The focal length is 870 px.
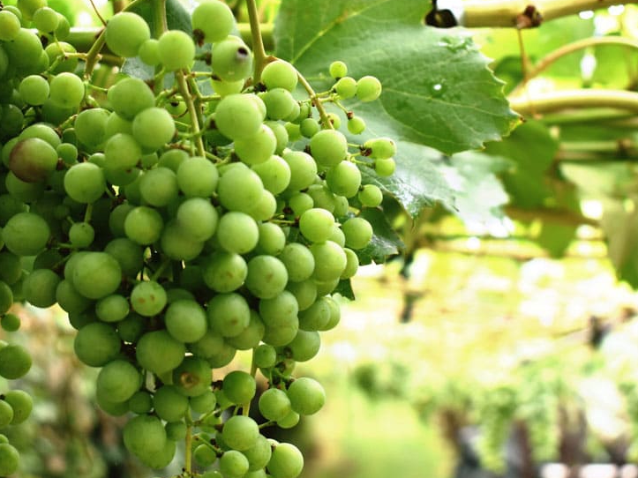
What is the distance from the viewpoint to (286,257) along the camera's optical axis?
39 cm

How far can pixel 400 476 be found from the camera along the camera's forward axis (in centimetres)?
1089

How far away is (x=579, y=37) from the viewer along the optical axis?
3.54ft

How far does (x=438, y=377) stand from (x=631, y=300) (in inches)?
119

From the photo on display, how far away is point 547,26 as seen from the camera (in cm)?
107

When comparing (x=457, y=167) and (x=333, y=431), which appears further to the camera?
(x=333, y=431)

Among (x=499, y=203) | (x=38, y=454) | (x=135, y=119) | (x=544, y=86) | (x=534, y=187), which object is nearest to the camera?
(x=135, y=119)

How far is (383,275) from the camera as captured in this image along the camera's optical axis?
7.72 feet

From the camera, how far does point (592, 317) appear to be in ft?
8.36

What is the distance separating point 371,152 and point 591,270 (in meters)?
2.15

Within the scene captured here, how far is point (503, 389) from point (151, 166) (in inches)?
168

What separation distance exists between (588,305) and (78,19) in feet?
6.72

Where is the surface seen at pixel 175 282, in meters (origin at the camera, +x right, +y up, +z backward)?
(-0.06, -0.02, -0.39)

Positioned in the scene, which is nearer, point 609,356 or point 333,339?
point 609,356

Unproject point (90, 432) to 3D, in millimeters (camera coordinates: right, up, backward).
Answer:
(-910, -773, -3543)

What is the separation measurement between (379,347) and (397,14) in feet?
14.5

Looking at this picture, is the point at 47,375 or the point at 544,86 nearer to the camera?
the point at 544,86

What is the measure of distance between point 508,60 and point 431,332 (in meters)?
3.01

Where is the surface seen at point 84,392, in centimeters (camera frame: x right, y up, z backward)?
(-94, -62, -358)

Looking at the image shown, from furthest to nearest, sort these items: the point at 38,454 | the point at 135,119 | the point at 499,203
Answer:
the point at 38,454, the point at 499,203, the point at 135,119

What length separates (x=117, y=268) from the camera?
37 cm

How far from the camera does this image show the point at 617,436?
18.2ft

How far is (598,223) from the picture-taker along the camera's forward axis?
1.21 metres
